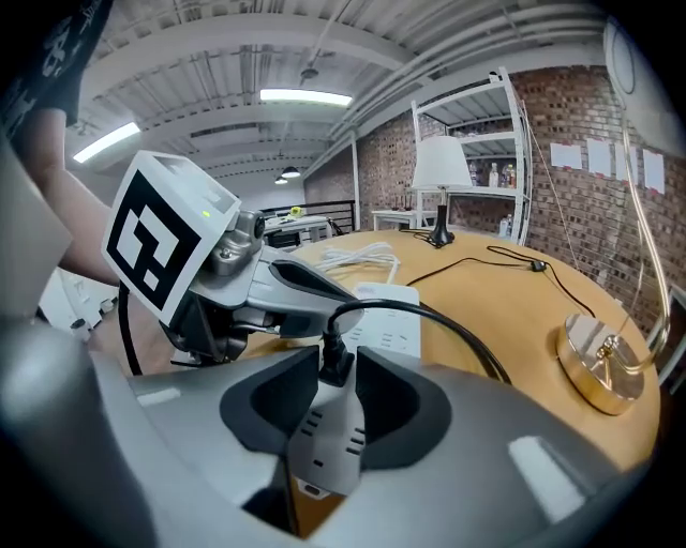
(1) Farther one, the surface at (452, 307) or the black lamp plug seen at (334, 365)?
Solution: My answer is the surface at (452, 307).
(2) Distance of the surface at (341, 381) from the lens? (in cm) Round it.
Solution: Roughly 10 cm.
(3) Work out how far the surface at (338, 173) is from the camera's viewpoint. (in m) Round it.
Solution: I'd say 3.58 m.
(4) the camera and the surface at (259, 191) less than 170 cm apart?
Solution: no
